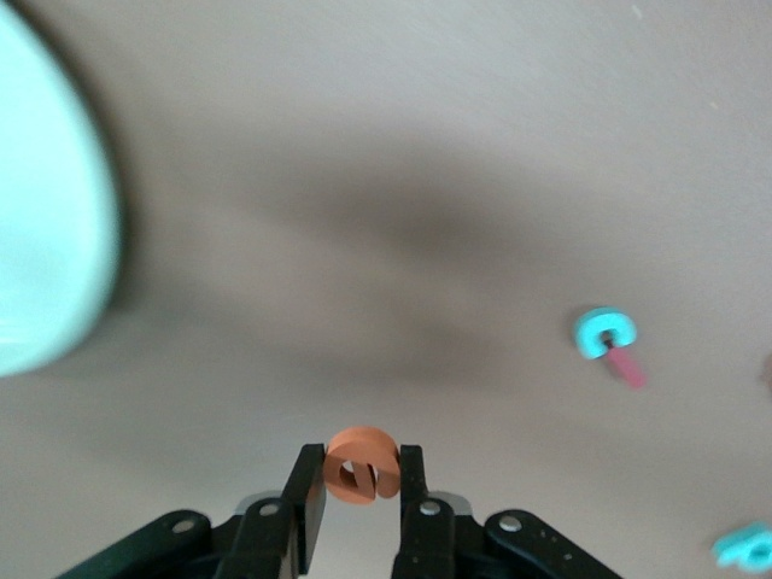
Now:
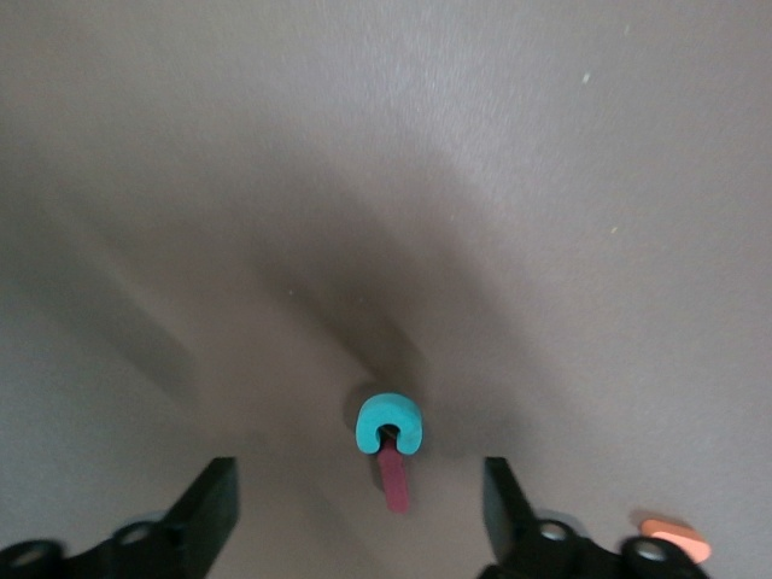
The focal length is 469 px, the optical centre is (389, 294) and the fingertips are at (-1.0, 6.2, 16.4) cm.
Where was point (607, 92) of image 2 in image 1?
[661, 14]
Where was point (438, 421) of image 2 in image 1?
[637, 312]
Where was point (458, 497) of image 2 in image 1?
[680, 357]
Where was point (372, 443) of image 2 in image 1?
[598, 349]
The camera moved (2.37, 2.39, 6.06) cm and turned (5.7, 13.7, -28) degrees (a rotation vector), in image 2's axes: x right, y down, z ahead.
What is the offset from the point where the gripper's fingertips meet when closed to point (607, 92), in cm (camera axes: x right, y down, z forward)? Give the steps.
In image 1: (661, 14)
Lens distortion: small
With the camera's turn undone = (661, 14) rotated by (-5.7, -13.7, 28) degrees = (595, 210)
Parallax in y = 210 - 92 = 118 px
Pixels from centre = 210 - 294 = -84 px
Depth = (focal length * move down - pixels from centre * move ahead) / parallax = (469 * 2.39 - (-84) * 6.06) / 118 = (1120.91 - (-509.04)) / 118 = 1629.95 / 118 = 13.8 cm
Right of the camera = (x - centre x) * depth / focal length = (607 - 389) * 13.8 / 469 = 6.4 cm
Down from the camera = (y - centre y) * depth / focal length = (92 - 294) * 13.8 / 469 = -5.9 cm
Offset = (right, down, depth) - fingertips = (6.4, -5.9, 13.8) - (-1.0, 6.2, 16.4) = (7.4, -12.1, -2.6) cm
Would closing now pinch that exact spot? no
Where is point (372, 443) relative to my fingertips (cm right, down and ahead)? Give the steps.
In image 1: (598, 349)
Lens distortion: small
With the camera's turn undone = (598, 349) rotated by (-5.7, -13.7, 28) degrees = (424, 453)
Parallax in x = 424 - 372 = 52 px
Pixels from centre = 424 - 389 = 35 px
Depth = (focal length * move right - pixels from centre * move ahead) / parallax = (469 * 2.37 - 35 * 6.06) / 52 = (1111.53 - 212.1) / 52 = 899.43 / 52 = 17.3 cm
Right of the camera = (x - centre x) * depth / focal length = (372 - 389) * 17.3 / 469 = -0.6 cm
Down from the camera = (y - centre y) * depth / focal length = (443 - 294) * 17.3 / 469 = 5.5 cm
Offset = (right, down, depth) - fingertips = (-0.6, 5.5, 17.3) - (-1.0, 6.2, 16.4) = (0.4, -0.7, 0.9) cm
Would closing now pinch that exact spot? maybe
